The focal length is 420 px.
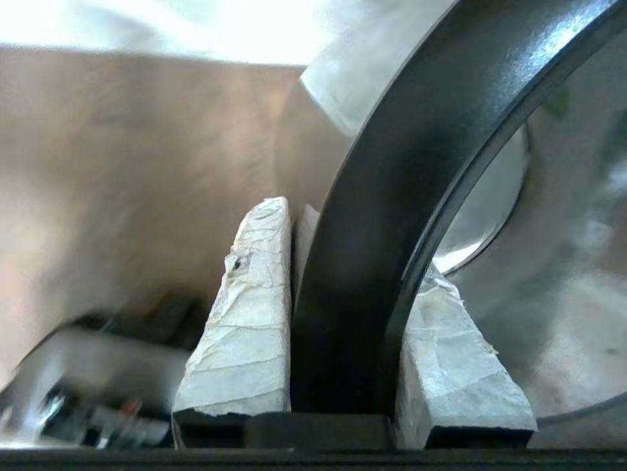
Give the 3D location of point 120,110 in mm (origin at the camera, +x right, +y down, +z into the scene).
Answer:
(-374, -242, 796)

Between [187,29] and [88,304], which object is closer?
[187,29]

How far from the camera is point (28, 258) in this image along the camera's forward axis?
2.924 feet

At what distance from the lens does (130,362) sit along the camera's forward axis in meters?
0.62

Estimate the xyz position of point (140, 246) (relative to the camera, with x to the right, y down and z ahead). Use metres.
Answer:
(-0.359, 0.024, 0.851)

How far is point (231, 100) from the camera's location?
2.509 ft

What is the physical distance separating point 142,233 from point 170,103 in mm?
264

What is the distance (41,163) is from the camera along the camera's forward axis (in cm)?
84.2

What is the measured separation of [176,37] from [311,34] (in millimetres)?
247

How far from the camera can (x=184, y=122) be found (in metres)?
0.79

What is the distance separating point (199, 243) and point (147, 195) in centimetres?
14.0

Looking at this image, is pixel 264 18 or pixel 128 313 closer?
pixel 264 18

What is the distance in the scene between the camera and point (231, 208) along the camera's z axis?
2.646 feet

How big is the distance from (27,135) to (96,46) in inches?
9.38

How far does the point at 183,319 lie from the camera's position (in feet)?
2.57

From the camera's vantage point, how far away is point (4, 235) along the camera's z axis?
34.75 inches
